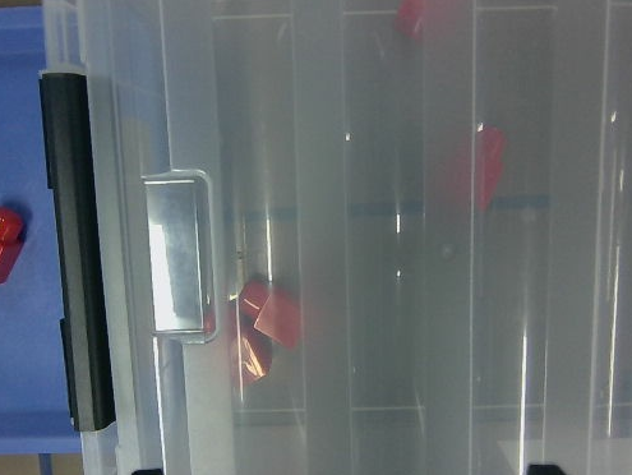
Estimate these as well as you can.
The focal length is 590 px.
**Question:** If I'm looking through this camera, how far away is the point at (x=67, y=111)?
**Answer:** The camera is 11 in from the point at (x=67, y=111).

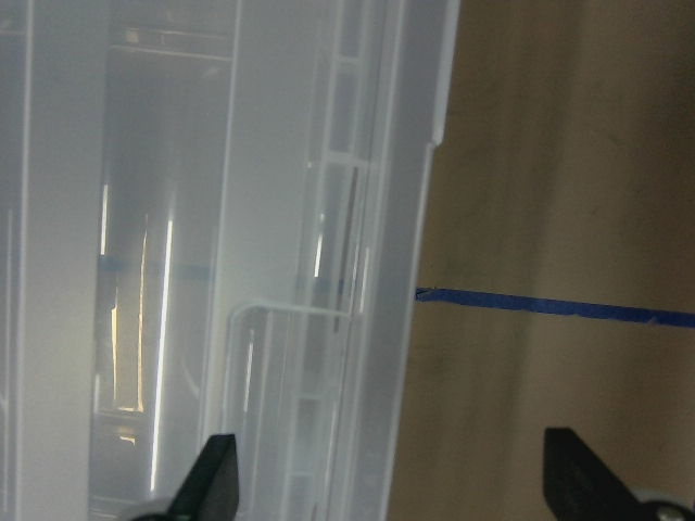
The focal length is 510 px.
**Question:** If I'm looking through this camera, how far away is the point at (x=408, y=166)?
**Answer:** The camera is 6 in from the point at (x=408, y=166).

